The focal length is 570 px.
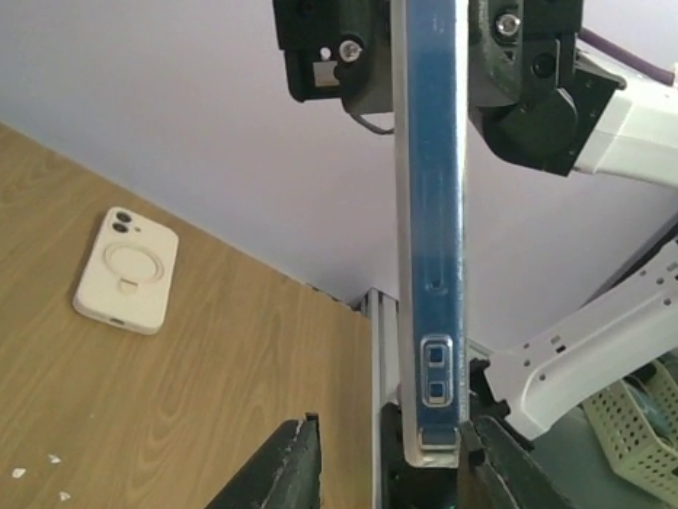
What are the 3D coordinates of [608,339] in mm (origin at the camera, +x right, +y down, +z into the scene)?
(205, 65, 418)

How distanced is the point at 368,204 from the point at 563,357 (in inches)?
13.79

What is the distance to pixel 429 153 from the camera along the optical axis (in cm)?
8.3

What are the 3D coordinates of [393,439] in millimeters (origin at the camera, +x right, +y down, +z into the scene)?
(56, 187, 574)

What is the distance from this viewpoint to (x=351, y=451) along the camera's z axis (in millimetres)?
546

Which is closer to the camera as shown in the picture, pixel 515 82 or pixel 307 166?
pixel 515 82

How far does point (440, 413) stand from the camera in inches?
3.68

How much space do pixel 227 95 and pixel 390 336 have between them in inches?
13.95

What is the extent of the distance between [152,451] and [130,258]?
20.0 centimetres

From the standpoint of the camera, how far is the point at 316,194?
0.72m

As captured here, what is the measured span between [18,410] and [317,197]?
410mm

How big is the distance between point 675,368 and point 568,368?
715 millimetres

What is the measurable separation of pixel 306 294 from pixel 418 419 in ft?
2.01

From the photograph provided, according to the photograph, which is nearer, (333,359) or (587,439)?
(333,359)

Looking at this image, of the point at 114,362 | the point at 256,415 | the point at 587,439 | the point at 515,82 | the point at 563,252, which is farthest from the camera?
the point at 587,439

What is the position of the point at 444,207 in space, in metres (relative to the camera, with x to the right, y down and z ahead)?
(0.016, -0.007, 0.085)

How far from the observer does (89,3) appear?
612 millimetres

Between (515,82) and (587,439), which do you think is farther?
(587,439)

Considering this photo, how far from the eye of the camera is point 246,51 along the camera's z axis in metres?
0.63

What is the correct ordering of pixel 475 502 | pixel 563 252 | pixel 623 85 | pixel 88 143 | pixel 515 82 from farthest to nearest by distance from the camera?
pixel 563 252, pixel 88 143, pixel 623 85, pixel 515 82, pixel 475 502

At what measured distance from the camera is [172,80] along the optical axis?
0.65 meters

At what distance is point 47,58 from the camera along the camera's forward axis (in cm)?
64.4

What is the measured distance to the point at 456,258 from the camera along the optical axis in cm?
8.7
